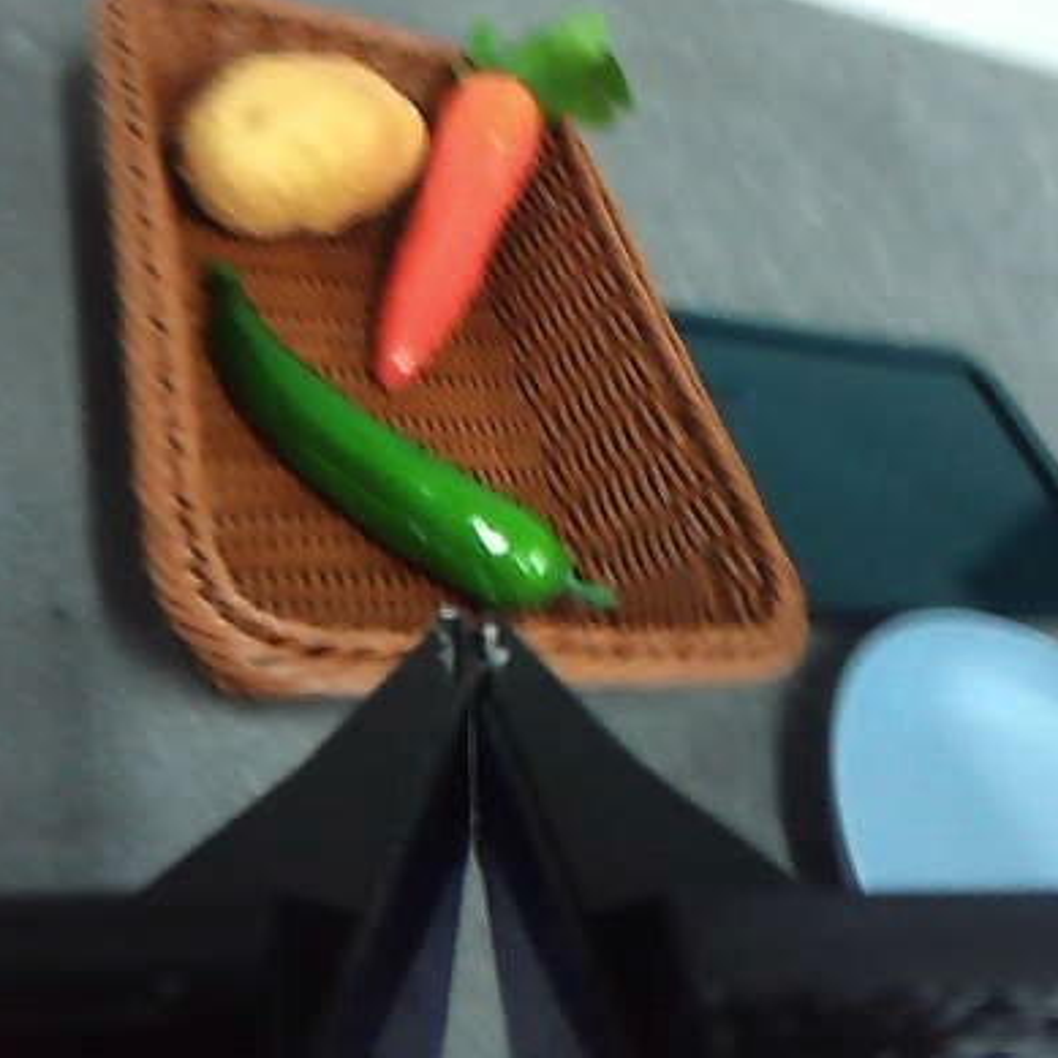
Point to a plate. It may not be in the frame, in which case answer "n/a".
x=1024, y=798
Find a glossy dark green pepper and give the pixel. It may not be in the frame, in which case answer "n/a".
x=376, y=466
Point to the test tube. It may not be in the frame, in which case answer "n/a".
n/a
